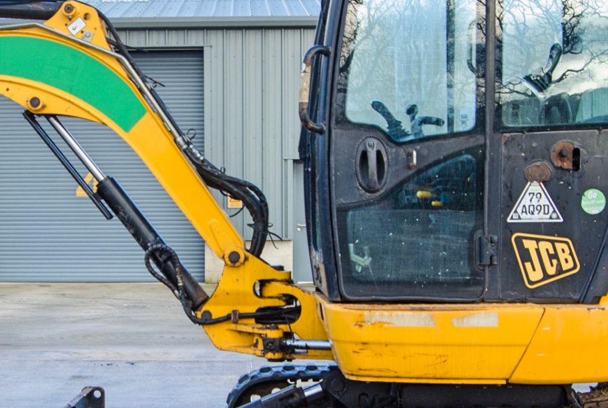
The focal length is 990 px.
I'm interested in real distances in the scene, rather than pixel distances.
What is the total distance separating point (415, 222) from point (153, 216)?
49.0ft

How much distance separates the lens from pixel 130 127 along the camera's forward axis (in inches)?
214

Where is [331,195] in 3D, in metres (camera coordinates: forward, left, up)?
(4.80, -0.13, 0.04)

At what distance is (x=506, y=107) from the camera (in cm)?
473

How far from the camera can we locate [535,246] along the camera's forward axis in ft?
15.6

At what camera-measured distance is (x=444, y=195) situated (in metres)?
4.74

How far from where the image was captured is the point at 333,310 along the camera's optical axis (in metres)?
4.69

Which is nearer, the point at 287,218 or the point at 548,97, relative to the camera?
the point at 548,97

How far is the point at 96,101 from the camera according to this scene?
5.46m

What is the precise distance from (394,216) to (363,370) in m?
0.75

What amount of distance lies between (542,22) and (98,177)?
8.52 feet

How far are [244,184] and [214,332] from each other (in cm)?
87

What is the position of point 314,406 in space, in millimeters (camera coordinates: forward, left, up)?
(5604, -54, -1138)

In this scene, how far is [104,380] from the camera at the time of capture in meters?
9.08

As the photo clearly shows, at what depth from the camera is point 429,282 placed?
4.74 metres

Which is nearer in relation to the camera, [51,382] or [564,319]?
[564,319]

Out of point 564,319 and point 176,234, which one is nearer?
point 564,319

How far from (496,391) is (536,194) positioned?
3.40 feet

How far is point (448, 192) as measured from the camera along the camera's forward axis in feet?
15.5

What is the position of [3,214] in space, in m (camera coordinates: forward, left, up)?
(19.39, 5.98, -0.20)

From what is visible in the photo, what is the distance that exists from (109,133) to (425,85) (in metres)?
14.8

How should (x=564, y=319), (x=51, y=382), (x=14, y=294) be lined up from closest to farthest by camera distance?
(x=564, y=319) → (x=51, y=382) → (x=14, y=294)

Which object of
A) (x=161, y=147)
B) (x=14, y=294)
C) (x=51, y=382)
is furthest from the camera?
(x=14, y=294)
